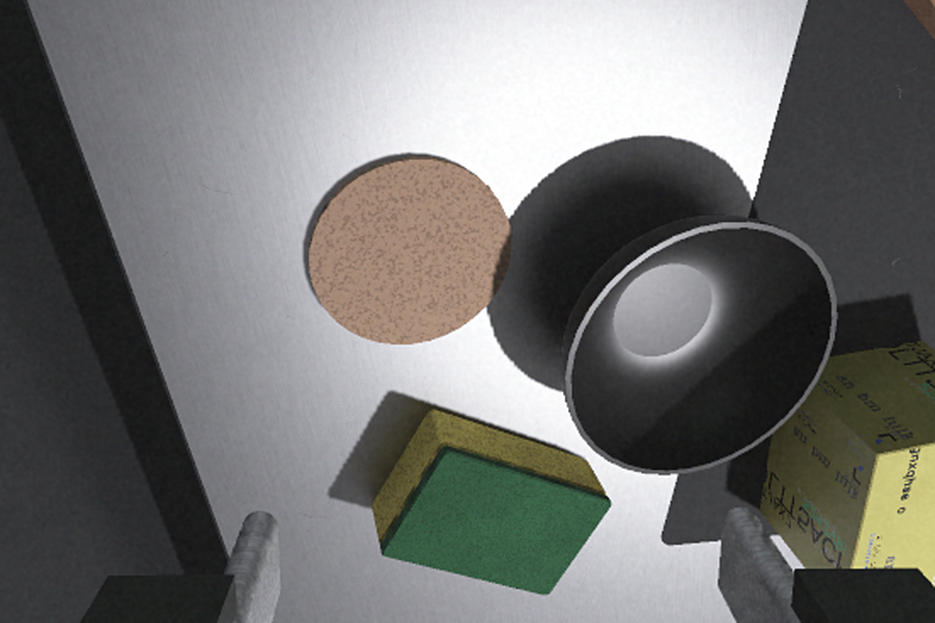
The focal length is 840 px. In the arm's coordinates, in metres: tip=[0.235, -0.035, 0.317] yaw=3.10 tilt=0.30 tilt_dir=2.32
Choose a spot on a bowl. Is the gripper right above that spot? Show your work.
Bowl: at (696, 343)
Going straight down, the gripper lands at: (321, 80)
Gap right in the picture ≈ 0.203 m
Gap up in the picture ≈ -0.162 m
Picture right, in the arm's axes = (cos(yaw), sin(yaw)) = (cos(3.10), sin(3.10)) = (-0.999, 0.042)
Picture up, in the arm's axes = (-sin(yaw), cos(yaw)) = (-0.042, -0.999)
Move = gap right · picture right + gap up · picture up = 0.203 · (-0.999, 0.042) + (-0.162) · (-0.042, -0.999) = (-0.196, 0.170) m
Target = tip + move = (0.235, -0.035) + (-0.196, 0.170) = (0.039, 0.135) m
Length of the move = √((-0.196)² + 0.170²) = 0.259 m
Lined up (within 0.02 m)? 0.259 ≥ 0.02, so no
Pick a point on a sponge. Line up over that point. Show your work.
Sponge: at (487, 505)
Going straight down, the gripper lands at: (321, 80)
Gap right in the picture ≈ 0.072 m
Gap up in the picture ≈ -0.223 m
Picture right, in the arm's axes = (cos(yaw), sin(yaw)) = (cos(3.10), sin(3.10)) = (-0.999, 0.042)
Picture up, in the arm's axes = (-sin(yaw), cos(yaw)) = (-0.042, -0.999)
Move = gap right · picture right + gap up · picture up = 0.072 · (-0.999, 0.042) + (-0.223) · (-0.042, -0.999) = (-0.063, 0.226) m
Target = tip + move = (0.235, -0.035) + (-0.063, 0.226) = (0.172, 0.191) m
Length of the move = √((-0.063)² + 0.226²) = 0.235 m
Lined up to begin with (within 0.02 m)? 0.235 ≥ 0.02, so no
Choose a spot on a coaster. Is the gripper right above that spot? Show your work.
Coaster: at (409, 250)
Going straight down, the gripper lands at: (321, 80)
Gap right in the picture ≈ 0.039 m
Gap up in the picture ≈ -0.086 m
Picture right, in the arm's axes = (cos(yaw), sin(yaw)) = (cos(3.10), sin(3.10)) = (-0.999, 0.042)
Picture up, in the arm's axes = (-sin(yaw), cos(yaw)) = (-0.042, -0.999)
Move = gap right · picture right + gap up · picture up = 0.039 · (-0.999, 0.042) + (-0.086) · (-0.042, -0.999) = (-0.035, 0.088) m
Target = tip + move = (0.235, -0.035) + (-0.035, 0.088) = (0.200, 0.053) m
Length of the move = √((-0.035)² + 0.088²) = 0.095 m
Lined up (within 0.02 m)? 0.095 ≥ 0.02, so no
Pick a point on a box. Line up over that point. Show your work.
Box: at (886, 467)
Going straight down, the gripper lands at: (321, 80)
Gap right in the picture ≈ 0.273 m
Gap up in the picture ≈ -0.198 m
Picture right, in the arm's axes = (cos(yaw), sin(yaw)) = (cos(3.10), sin(3.10)) = (-0.999, 0.042)
Picture up, in the arm's axes = (-sin(yaw), cos(yaw)) = (-0.042, -0.999)
Move = gap right · picture right + gap up · picture up = 0.273 · (-0.999, 0.042) + (-0.198) · (-0.042, -0.999) = (-0.264, 0.209) m
Target = tip + move = (0.235, -0.035) + (-0.264, 0.209) = (-0.029, 0.174) m
Length of the move = √((-0.264)² + 0.209²) = 0.337 m
Lined up to begin with (within 0.02 m)? 0.337 ≥ 0.02, so no
